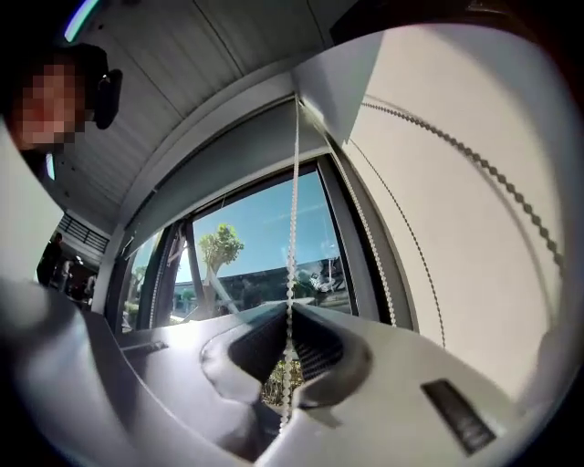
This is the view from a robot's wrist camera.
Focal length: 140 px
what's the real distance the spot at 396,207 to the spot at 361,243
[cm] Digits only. 10
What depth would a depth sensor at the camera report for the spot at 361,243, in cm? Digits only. 24
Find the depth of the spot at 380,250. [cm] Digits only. 20
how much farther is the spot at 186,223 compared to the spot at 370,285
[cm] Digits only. 53
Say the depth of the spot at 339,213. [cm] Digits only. 29
